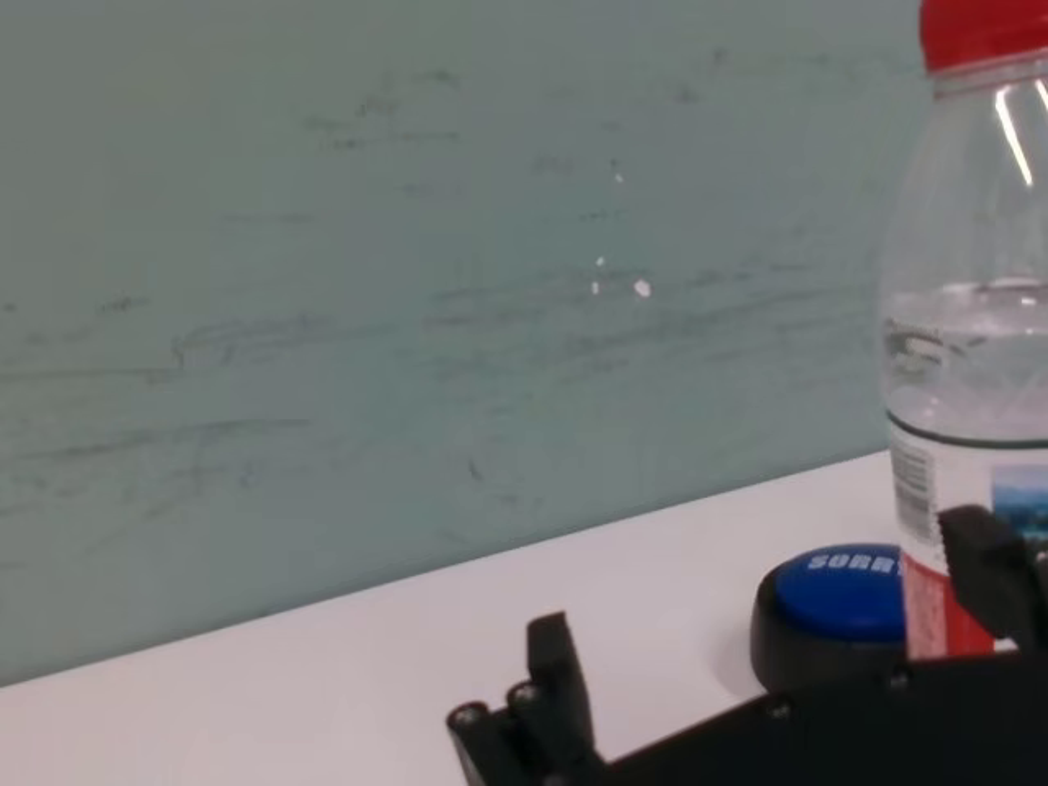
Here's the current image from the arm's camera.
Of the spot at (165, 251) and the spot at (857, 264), the spot at (165, 251) is higher.
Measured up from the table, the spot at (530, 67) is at 23.8cm.
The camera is 21.3cm above the table.
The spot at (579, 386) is 7.8cm above the table.
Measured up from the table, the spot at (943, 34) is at 21.8cm.
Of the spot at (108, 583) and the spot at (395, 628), the spot at (395, 628) is lower.
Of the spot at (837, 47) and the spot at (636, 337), the spot at (837, 47) is higher.
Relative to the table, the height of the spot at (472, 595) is 0.0cm.
